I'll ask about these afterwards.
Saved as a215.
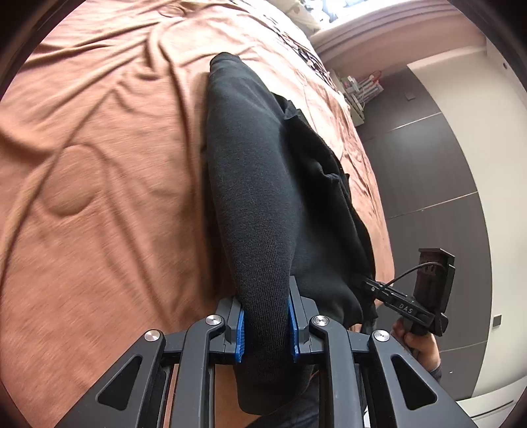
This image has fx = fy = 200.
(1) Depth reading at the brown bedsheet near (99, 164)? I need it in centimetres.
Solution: 9.4
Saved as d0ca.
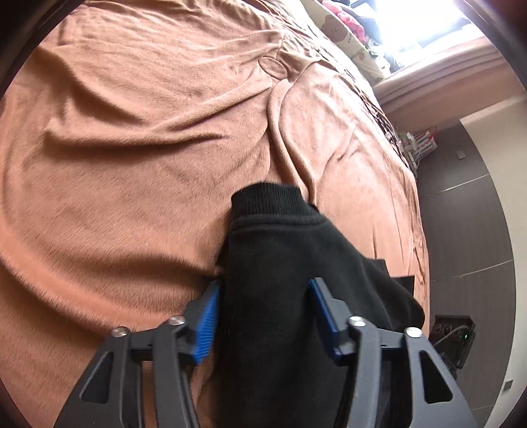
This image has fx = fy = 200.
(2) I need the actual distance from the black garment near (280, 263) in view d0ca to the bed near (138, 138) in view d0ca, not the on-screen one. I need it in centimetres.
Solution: 11.2
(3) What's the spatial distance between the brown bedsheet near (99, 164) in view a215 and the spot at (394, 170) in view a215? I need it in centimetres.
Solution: 180.9
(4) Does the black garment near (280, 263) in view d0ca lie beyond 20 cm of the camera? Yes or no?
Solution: No
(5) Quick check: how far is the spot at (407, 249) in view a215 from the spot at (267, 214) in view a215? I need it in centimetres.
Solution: 164.3
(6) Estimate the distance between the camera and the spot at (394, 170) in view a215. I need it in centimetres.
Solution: 138.6
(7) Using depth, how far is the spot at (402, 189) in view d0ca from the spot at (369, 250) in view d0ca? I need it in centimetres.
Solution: 38.4
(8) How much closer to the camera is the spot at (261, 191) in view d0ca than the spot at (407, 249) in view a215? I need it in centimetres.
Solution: 117.7
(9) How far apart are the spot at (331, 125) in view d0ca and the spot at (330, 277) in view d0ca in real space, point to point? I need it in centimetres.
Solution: 26.0
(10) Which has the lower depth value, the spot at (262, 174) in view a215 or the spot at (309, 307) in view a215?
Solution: spot at (309, 307) in view a215
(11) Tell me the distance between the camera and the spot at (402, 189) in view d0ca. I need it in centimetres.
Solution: 47.6
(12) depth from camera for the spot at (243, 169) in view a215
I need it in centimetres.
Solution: 11.5
